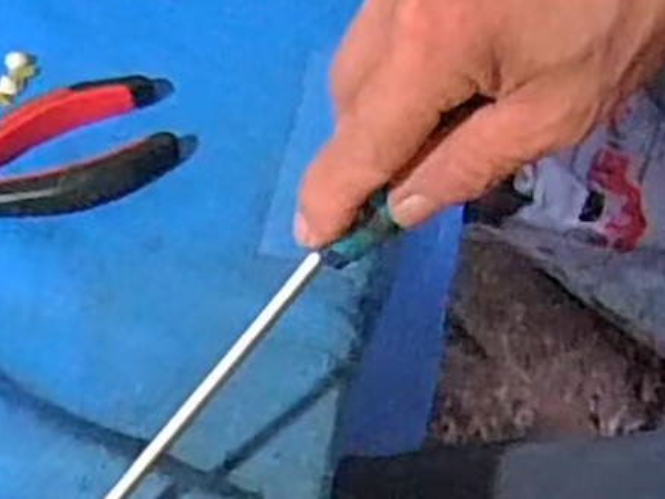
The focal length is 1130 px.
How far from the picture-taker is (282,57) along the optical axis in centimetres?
53.0

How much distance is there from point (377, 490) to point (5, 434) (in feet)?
0.680

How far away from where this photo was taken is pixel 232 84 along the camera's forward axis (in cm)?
52.2

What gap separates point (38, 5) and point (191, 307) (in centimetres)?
18.6

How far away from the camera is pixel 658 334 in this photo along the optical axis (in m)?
1.012

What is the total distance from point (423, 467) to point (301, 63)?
20.8cm

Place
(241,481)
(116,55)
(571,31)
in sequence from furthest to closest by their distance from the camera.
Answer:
(116,55) → (241,481) → (571,31)

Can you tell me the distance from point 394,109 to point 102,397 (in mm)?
194

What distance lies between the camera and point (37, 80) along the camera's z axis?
1.725 feet

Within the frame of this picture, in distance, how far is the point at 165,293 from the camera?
45.7 centimetres

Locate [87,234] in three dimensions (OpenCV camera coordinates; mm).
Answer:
(-100, -6, 476)

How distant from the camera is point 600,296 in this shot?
101.6 cm

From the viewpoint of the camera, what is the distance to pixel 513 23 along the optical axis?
28.5 cm

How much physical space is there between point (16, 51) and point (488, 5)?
308 mm

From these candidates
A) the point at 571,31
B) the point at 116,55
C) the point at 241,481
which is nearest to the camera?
the point at 571,31

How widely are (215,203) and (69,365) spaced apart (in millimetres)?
93

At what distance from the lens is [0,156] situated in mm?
484

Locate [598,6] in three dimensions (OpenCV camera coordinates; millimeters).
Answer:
(68, -62, 284)

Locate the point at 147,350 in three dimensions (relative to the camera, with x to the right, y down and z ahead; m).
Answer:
(-0.071, 0.039, 0.443)

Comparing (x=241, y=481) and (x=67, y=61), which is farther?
(x=67, y=61)

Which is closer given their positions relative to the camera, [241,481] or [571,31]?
[571,31]

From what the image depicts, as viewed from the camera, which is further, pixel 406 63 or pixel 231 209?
pixel 231 209

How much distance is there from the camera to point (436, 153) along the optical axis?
31.5 cm
